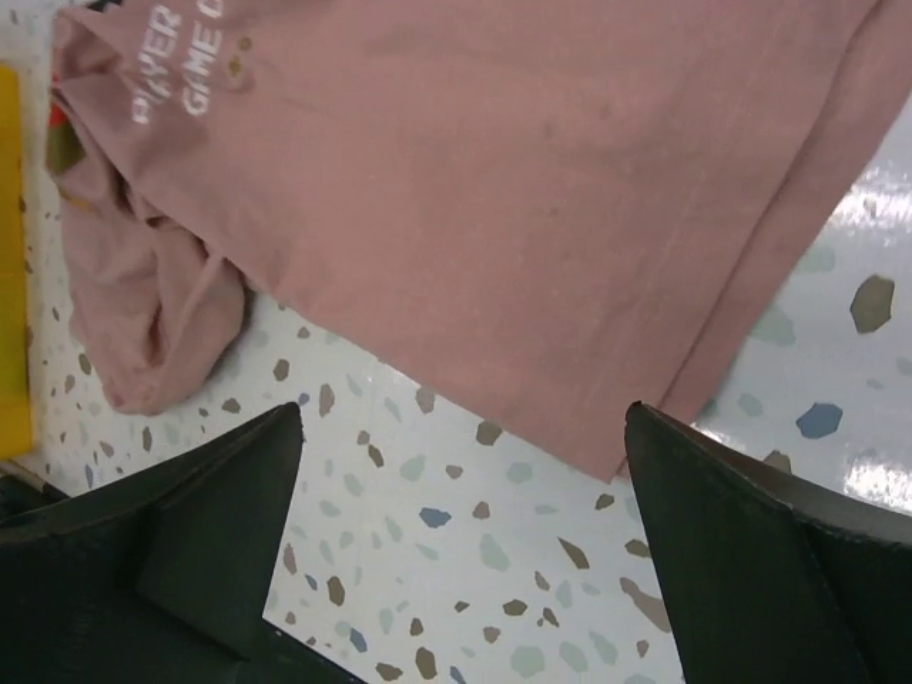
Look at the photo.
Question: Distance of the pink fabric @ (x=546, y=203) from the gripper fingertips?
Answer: Around 13.5 centimeters to the pink fabric @ (x=546, y=203).

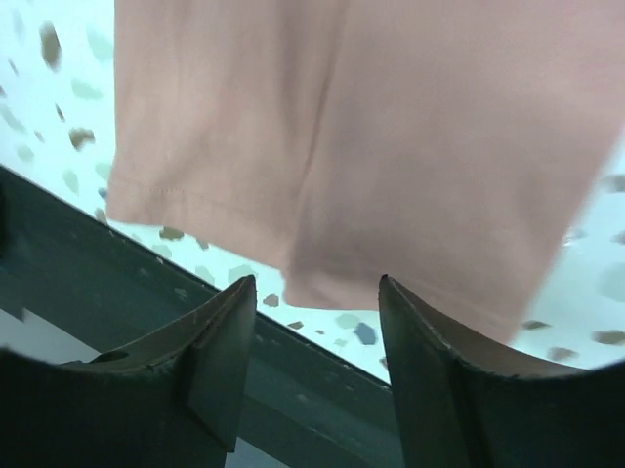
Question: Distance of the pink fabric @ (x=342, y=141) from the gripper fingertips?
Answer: Around 6.9 centimeters to the pink fabric @ (x=342, y=141).

